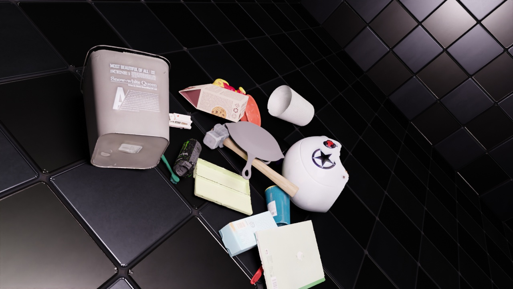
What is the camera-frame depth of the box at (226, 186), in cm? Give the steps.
Opposite edges: (193, 175), (250, 198)
True size parallel to the image plane: about 17.6 cm
Size in the image = sqrt((250 - 193)^2 + (198 - 175)^2) = 61 px
Focal length: about 370 px
Distance from the camera = focal length * true size / size in the image = 370 * 17.6 / 61 = 106.8 cm
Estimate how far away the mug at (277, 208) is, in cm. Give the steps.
Opposite edges: (275, 185), (282, 225)
True size parallel to the image plane: about 12.4 cm
Size in the image = sqrt((282 - 275)^2 + (225 - 185)^2) = 41 px
Distance from the camera = focal length * true size / size in the image = 370 * 12.4 / 41 = 111.9 cm
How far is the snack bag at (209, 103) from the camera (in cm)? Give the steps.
Opposite edges: (179, 90), (244, 112)
True size parallel to the image plane: about 22.5 cm
Size in the image = sqrt((244 - 179)^2 + (112 - 90)^2) = 69 px
Distance from the camera = focal length * true size / size in the image = 370 * 22.5 / 69 = 120.7 cm
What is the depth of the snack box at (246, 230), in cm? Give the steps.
Opposite edges: (223, 243), (274, 220)
True size parallel to the image plane: about 15.0 cm
Size in the image = sqrt((274 - 223)^2 + (243 - 220)^2) = 56 px
Distance from the camera = focal length * true size / size in the image = 370 * 15.0 / 56 = 99.1 cm
